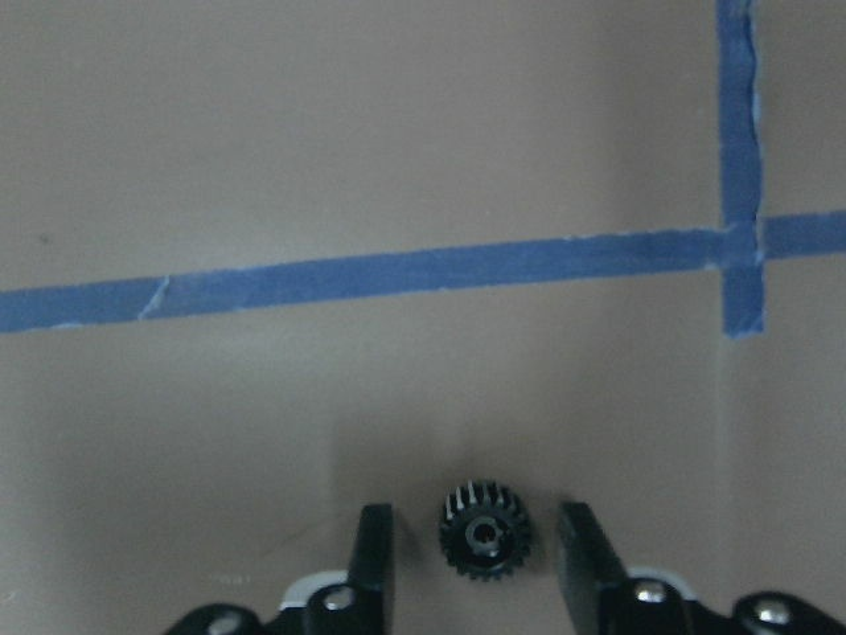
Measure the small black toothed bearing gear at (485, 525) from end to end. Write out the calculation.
True size ≈ 2.3 cm
Edge pixels: (485, 482), (485, 578)
Size in the image = 578 - 482 = 96 px
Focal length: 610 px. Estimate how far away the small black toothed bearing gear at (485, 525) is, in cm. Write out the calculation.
Distance = focal length * true size / size in the image = 610 * 2.3 / 96 = 14.6 cm
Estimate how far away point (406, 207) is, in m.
0.14
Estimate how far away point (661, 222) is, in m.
0.14
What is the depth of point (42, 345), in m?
0.15
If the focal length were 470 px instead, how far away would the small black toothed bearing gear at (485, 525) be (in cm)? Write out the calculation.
Distance = focal length * true size / size in the image = 470 * 2.3 / 96 = 11.3 cm
